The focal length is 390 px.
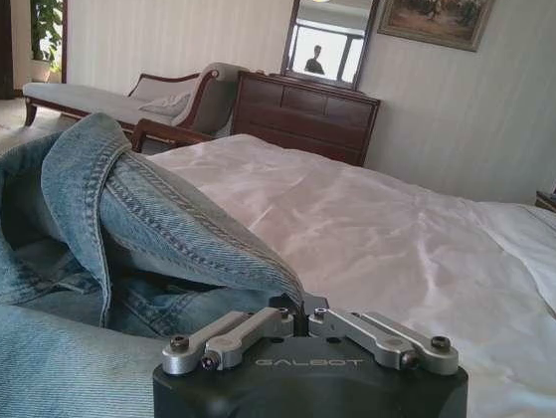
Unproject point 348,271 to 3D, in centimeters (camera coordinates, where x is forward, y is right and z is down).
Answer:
(70.7, 12.8, 11.3)

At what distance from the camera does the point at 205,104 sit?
3161 mm

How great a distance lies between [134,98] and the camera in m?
3.837

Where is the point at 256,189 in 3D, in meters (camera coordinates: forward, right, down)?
(1.013, -0.057, -0.050)

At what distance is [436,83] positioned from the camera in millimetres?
3275

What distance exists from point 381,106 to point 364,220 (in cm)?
267.6

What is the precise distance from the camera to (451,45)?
10.361 ft

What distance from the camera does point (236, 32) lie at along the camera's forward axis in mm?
3598

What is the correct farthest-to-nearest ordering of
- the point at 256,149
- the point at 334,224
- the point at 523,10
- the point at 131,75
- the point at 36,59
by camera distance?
the point at 36,59, the point at 131,75, the point at 523,10, the point at 256,149, the point at 334,224

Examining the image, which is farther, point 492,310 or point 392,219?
point 392,219

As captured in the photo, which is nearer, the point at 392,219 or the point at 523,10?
the point at 392,219

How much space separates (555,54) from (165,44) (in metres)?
3.373

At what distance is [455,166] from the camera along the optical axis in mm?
3414

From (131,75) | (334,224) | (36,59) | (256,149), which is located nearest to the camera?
(334,224)

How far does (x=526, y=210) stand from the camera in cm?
130.4

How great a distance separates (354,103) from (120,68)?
250.2 cm

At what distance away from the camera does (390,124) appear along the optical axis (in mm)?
3462

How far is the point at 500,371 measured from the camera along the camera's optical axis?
52.1 centimetres

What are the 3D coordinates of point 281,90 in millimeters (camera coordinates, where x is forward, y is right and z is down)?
(3135, 32, -955)

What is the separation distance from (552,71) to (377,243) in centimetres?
311.7

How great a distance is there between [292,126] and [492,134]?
1692 mm

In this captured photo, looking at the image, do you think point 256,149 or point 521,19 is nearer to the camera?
point 256,149

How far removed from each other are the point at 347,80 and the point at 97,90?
247.1cm
